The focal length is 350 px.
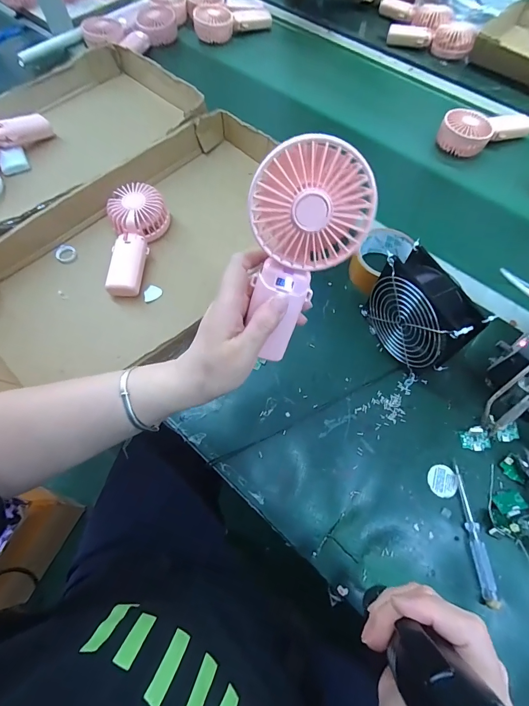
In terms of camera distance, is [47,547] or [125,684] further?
[47,547]

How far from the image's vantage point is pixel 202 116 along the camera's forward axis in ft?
1.888

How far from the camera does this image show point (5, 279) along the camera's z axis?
0.494m

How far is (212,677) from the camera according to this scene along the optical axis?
0.760ft

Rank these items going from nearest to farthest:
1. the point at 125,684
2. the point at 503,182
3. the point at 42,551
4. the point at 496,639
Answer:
the point at 125,684, the point at 496,639, the point at 503,182, the point at 42,551

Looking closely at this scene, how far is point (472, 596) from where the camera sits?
0.350m

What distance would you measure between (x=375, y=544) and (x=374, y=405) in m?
0.155

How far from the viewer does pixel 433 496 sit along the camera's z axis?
0.388 metres

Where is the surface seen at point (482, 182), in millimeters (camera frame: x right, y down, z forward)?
(390, -304, 623)

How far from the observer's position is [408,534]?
1.232 ft

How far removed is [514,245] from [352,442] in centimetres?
47.0

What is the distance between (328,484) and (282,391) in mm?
122

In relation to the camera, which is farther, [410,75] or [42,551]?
[42,551]

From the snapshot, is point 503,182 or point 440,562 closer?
point 440,562

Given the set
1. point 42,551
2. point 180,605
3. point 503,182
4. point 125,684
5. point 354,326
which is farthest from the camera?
point 42,551

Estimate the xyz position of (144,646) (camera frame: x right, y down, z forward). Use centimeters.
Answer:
(-7.6, 18.6, 22.1)

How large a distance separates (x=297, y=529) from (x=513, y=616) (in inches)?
8.90

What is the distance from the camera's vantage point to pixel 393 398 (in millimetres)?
439

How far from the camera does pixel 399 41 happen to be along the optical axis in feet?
2.500

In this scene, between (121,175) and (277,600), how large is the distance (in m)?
0.646

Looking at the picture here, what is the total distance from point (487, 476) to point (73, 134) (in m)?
0.862

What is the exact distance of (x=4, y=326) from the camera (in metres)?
0.472

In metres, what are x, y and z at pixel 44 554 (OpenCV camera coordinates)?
(-0.584, 0.534, 0.926)
